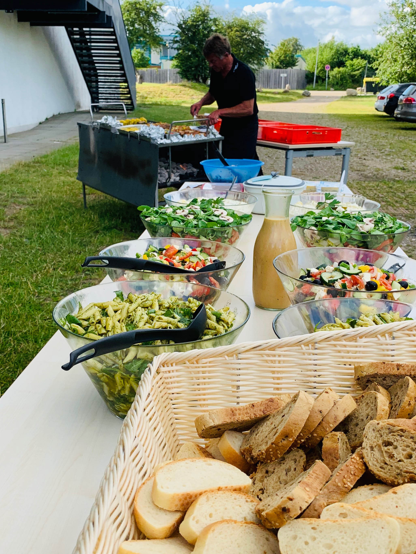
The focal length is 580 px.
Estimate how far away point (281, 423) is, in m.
0.985
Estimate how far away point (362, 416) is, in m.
1.055
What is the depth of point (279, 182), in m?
2.072
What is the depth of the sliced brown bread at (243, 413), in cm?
107.4
